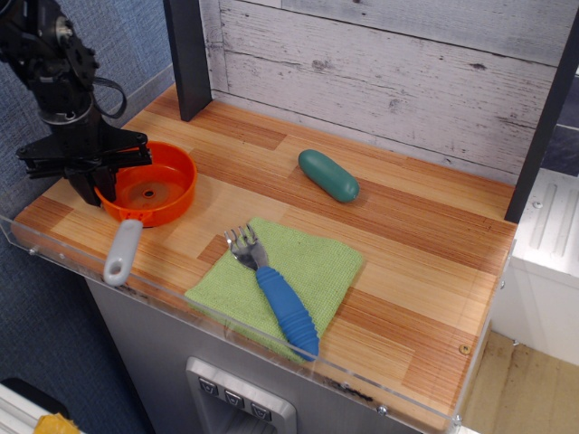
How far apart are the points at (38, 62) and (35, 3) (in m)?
0.070
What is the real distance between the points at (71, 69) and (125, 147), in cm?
8.1
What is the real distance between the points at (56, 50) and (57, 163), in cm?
13.4
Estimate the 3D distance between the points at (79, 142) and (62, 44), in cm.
9.4
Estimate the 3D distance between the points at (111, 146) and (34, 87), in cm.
8.0
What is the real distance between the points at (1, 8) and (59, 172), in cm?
20.0
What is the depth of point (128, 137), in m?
0.453
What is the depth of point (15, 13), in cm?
28.5
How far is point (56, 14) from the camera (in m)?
0.347
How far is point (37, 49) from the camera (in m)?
0.333
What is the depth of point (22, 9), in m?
0.314
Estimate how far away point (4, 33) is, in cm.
30.6
